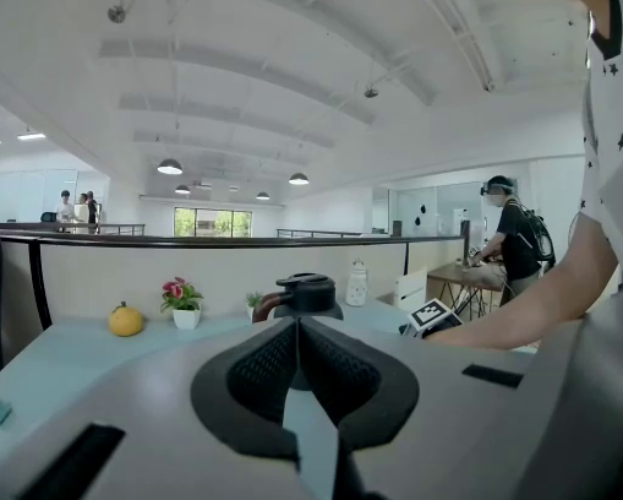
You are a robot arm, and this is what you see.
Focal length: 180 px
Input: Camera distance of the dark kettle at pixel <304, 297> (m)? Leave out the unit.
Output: 0.32
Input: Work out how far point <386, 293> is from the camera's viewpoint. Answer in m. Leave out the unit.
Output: 1.09
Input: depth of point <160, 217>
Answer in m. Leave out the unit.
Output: 4.51
